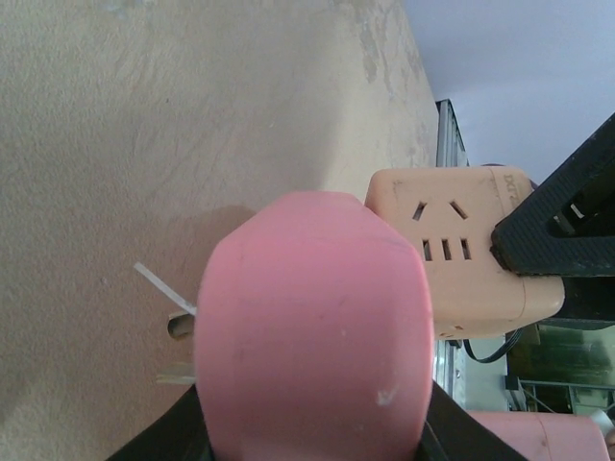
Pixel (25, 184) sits 9.5 centimetres from the camera.
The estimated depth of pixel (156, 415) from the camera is 11.8 centimetres.
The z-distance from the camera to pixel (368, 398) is 6.1 centimetres.
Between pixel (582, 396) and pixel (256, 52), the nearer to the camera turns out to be pixel (256, 52).
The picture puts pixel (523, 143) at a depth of 71.3 centimetres.
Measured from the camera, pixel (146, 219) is 12.4 centimetres away.
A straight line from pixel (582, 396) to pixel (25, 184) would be 467.1 centimetres long.
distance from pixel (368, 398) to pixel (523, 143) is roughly 79.1 centimetres
